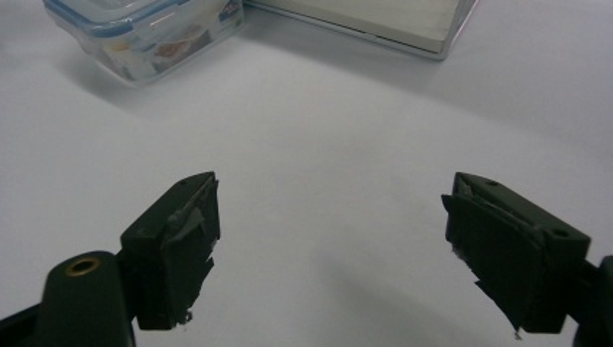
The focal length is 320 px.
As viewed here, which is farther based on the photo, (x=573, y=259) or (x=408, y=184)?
(x=408, y=184)

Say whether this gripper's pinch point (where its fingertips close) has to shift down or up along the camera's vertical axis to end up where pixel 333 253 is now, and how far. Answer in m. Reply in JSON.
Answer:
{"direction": "down", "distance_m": 0.033}

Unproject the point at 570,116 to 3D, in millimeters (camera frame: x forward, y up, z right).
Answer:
(199, 36, 169)

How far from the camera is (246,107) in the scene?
21.5 cm

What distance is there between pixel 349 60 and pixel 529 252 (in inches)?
8.00

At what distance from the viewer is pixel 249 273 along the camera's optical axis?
15.0 cm

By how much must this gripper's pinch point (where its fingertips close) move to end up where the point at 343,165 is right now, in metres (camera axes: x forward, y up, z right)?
(0.071, 0.011, 0.013)

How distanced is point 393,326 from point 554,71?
21.7cm

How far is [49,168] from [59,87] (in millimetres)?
82

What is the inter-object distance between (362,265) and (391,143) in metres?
0.078

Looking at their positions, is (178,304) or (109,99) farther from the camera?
(109,99)

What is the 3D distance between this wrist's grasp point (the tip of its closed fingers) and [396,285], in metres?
0.064

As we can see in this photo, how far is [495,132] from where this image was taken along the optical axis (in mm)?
194

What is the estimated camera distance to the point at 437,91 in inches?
8.50

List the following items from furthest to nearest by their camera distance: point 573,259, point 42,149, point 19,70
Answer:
point 19,70, point 42,149, point 573,259

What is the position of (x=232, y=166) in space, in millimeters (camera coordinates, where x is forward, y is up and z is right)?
(186, 4, -44)

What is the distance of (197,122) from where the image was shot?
209 millimetres

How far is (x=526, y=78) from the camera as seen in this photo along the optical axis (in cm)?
22.0

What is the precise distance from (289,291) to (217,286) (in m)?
0.034

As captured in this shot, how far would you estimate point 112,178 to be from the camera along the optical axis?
0.607ft

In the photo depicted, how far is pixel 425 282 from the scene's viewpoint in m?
0.144

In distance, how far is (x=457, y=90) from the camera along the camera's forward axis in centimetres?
21.6

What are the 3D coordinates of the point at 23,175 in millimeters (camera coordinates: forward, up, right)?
(188, -2, -170)

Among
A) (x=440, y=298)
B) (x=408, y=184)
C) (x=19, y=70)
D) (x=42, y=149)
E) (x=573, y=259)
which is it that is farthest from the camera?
(x=19, y=70)

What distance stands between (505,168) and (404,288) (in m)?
0.095

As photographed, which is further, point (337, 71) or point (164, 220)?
point (337, 71)

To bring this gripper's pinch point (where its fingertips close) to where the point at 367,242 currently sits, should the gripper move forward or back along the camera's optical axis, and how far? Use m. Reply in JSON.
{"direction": "forward", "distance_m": 0.044}
